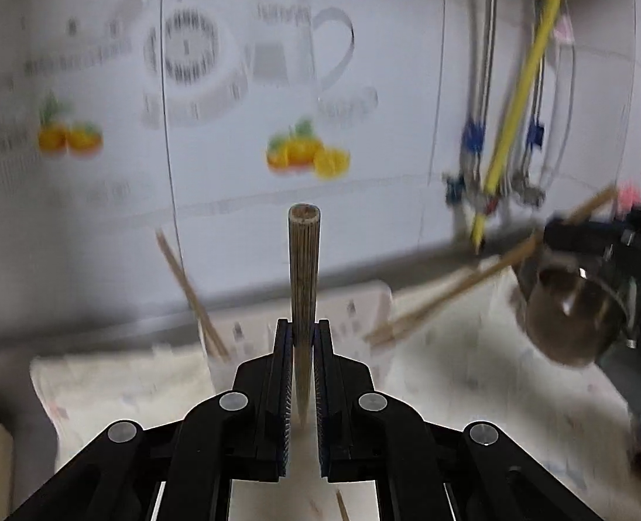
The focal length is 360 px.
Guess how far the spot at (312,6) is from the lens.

29.1 cm

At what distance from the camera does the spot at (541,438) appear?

35.0 cm

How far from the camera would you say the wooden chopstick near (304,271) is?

9.9 cm

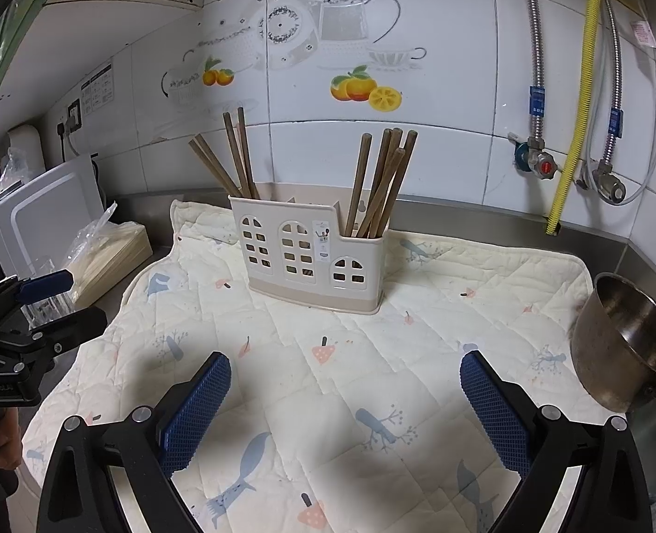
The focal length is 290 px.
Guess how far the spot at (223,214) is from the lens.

45.1 cm

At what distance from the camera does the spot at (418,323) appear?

33.7 cm

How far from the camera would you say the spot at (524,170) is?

32.1 cm

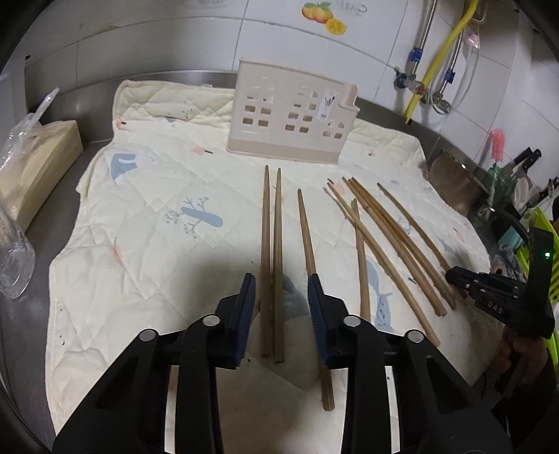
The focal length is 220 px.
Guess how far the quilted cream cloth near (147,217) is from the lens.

18.5 cm

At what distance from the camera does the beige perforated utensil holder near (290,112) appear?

27.0 cm

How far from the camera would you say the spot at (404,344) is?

6.0 cm

